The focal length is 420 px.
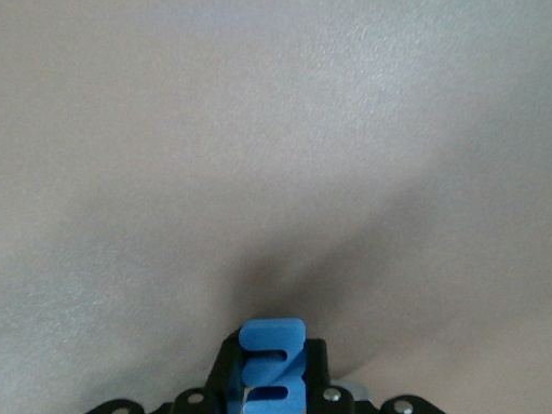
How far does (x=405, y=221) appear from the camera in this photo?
0.502 feet

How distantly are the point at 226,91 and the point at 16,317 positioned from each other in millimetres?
114

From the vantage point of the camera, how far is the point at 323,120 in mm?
151

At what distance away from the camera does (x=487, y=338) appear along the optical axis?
0.512 ft

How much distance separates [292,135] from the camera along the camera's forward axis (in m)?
0.151

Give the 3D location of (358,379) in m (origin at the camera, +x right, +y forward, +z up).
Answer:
(0.032, 0.159, -0.067)

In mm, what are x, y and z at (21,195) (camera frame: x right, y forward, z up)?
(-92, 156, 4)

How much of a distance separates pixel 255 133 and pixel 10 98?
87 mm

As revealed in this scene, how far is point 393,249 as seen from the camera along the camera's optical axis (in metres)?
0.154

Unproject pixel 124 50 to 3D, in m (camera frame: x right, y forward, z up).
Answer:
(-0.053, 0.150, 0.055)

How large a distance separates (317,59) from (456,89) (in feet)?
0.171

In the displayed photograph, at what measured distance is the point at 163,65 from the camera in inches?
5.92

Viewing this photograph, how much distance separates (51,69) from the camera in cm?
15.1

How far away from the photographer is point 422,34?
147 mm

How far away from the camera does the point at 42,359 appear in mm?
161

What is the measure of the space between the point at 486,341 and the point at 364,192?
0.075 m

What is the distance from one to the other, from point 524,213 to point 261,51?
0.114 metres

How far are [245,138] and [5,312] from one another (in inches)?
4.32
